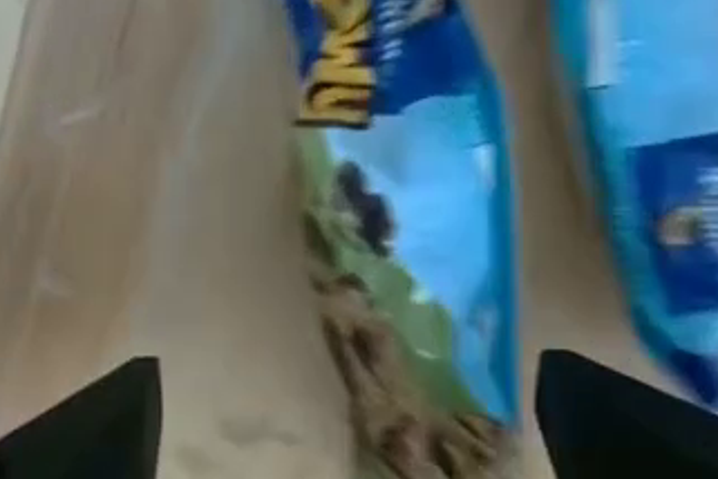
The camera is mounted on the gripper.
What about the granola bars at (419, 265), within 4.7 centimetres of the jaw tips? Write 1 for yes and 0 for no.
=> 1
